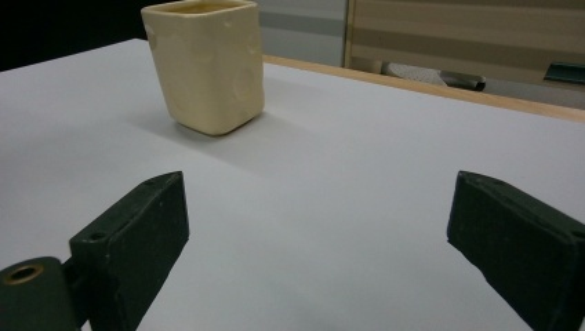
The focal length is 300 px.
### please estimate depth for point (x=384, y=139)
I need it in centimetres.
28.1

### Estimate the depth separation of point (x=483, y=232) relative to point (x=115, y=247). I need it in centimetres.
2.4

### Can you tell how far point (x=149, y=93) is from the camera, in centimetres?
38.6

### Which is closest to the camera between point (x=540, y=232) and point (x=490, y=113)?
point (x=540, y=232)

